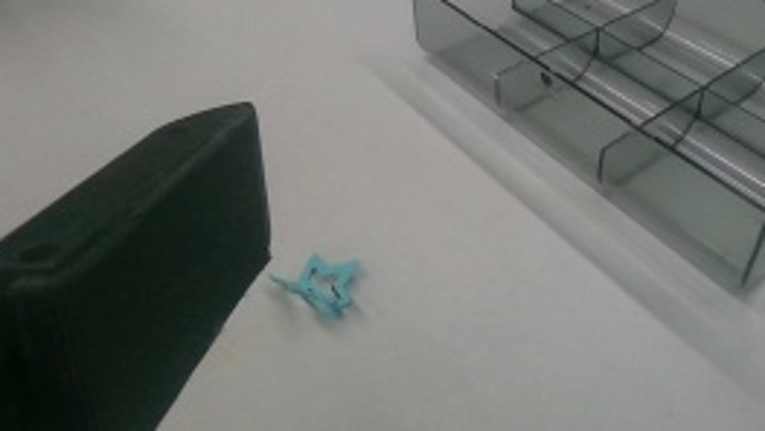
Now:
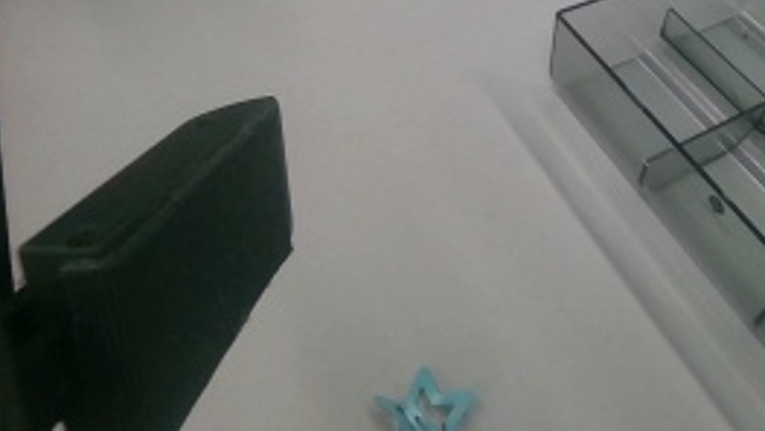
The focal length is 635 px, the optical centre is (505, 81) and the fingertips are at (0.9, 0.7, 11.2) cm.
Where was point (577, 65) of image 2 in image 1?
[438, 20]
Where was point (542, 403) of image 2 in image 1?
[422, 264]
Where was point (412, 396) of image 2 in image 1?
[305, 274]
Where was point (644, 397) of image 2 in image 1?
[513, 251]
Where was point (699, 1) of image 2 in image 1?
out of view
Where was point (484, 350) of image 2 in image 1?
[368, 236]
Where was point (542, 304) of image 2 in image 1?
[420, 200]
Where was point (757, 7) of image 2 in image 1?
out of view
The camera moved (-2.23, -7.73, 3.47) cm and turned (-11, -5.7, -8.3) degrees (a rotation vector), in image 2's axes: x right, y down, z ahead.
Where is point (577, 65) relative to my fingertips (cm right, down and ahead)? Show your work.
In image 1: (438, 20)
Lens distortion: small
With the camera's turn undone = (438, 20) rotated by (11, 5.7, 8.3) degrees = (519, -111)
Disparity in y = -111 - 65 = -176 px
Pixels from centre = -111 - 81 = -192 px
Depth = (focal length * move down - pixels from centre * move ahead) / disparity = (635 * (-7.73) - (-192) * 3.47) / (-176) = (-4908.55 - (-666.24)) / (-176) = -4242.31 / (-176) = 24.1 cm
Right of the camera = (x - centre x) * depth / focal length = (577 - 505) * 24.1 / 635 = 2.7 cm
Down from the camera = (y - centre y) * depth / focal length = (65 - 81) * 24.1 / 635 = -0.6 cm
Offset = (right, down, depth) - fingertips = (2.7, -0.6, 24.1) - (0.9, 0.7, 11.2) = (1.8, -1.3, 12.9) cm
If I closed now, would that point be between the fingertips? no
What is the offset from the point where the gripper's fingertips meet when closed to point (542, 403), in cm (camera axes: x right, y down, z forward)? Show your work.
In image 1: (422, 264)
Lens distortion: small
With the camera's turn undone = (422, 264) rotated by (11, 5.7, 8.3) degrees = (472, 128)
Disparity in y = 128 - 403 = -275 px
Pixels from centre = 128 - 81 = 47 px
Depth = (focal length * move down - pixels from centre * move ahead) / disparity = (635 * (-7.73) - 47 * 3.47) / (-275) = (-4908.55 - 163.09) / (-275) = -5071.64 / (-275) = 18.4 cm
Right of the camera = (x - centre x) * depth / focal length = (542 - 505) * 18.4 / 635 = 1.1 cm
Down from the camera = (y - centre y) * depth / focal length = (403 - 81) * 18.4 / 635 = 9.3 cm
Offset = (right, down, depth) - fingertips = (1.1, 9.3, 18.4) - (0.9, 0.7, 11.2) = (0.2, 8.6, 7.2) cm
If I closed now, would that point be between the fingertips? no
